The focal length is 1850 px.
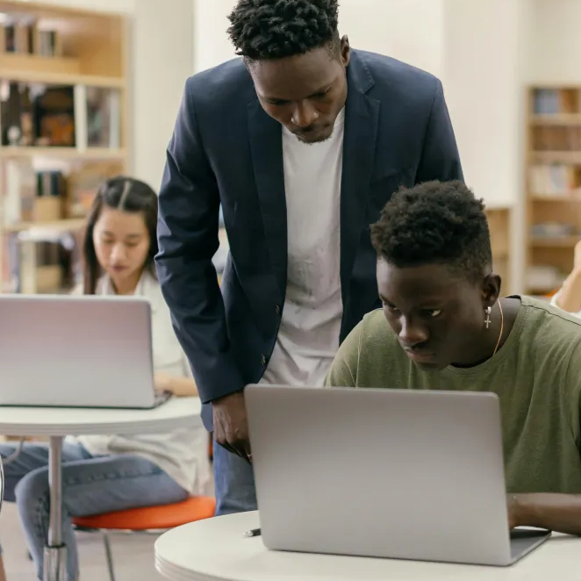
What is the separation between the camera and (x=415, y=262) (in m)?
2.40

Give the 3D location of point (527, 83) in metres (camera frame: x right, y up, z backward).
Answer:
(1.93, 1.68, -15.08)

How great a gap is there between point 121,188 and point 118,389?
3.63 ft

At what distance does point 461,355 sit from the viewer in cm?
257

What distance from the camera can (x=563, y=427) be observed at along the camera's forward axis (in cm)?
256

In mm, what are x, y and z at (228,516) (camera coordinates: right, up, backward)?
(-89, -325, -2662)

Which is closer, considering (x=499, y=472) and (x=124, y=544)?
(x=499, y=472)

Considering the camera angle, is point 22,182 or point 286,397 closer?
point 286,397

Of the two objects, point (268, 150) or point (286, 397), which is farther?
point (268, 150)

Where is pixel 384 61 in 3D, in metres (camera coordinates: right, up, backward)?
(0.17, 0.41, -3.36)

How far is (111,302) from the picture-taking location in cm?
395

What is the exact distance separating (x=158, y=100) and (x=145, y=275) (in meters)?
3.62

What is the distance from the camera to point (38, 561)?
4572 mm

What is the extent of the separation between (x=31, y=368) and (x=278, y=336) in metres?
0.80

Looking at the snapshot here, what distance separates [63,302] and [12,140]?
3928 mm

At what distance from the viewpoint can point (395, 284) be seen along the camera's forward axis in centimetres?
242

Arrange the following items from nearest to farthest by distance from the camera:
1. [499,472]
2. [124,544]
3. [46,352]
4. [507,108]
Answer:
[499,472]
[46,352]
[124,544]
[507,108]

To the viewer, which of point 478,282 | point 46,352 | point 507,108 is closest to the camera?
point 478,282

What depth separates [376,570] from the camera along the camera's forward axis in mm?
2147

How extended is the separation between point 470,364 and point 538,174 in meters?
12.7

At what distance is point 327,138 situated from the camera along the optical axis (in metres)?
3.03

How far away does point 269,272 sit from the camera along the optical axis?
3.42m

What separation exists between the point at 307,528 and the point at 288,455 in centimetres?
11
